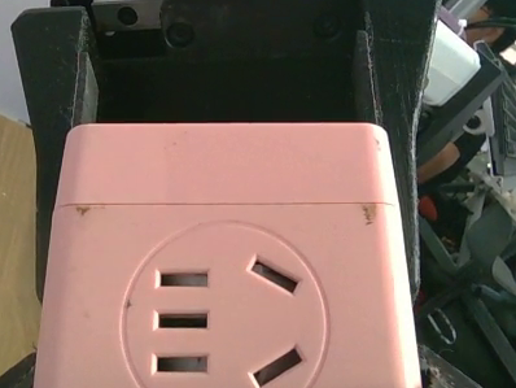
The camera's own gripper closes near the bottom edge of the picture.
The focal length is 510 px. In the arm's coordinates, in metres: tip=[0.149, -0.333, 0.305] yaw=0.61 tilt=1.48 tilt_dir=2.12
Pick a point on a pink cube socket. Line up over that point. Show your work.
Pink cube socket: at (230, 356)
Where the gripper would land: (230, 381)
Gap right in the picture ≈ -0.012 m
Gap up in the picture ≈ -0.011 m, ignoring height (the point only appears above the landing spot because of the viewpoint)
Picture right, in the arm's axes = (cos(yaw), sin(yaw)) = (cos(0.61), sin(0.61)) = (0.820, 0.573)
Picture up, in the arm's axes = (-sin(yaw), cos(yaw)) = (-0.573, 0.820)
Move = gap right * picture right + gap up * picture up = -0.012 * (0.820, 0.573) + (-0.011) * (-0.573, 0.820) = (-0.004, -0.016) m
Target = tip + move = (0.149, -0.333) + (-0.004, -0.016) = (0.145, -0.349) m
Length of the move = sqrt((-0.004)^2 + (-0.016)^2) = 0.016 m
Already lined up (within 0.02 m)? 0.016 < 0.02, so yes
